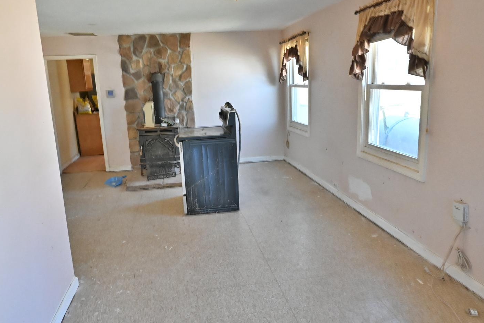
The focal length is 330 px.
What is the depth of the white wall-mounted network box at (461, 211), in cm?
237.7
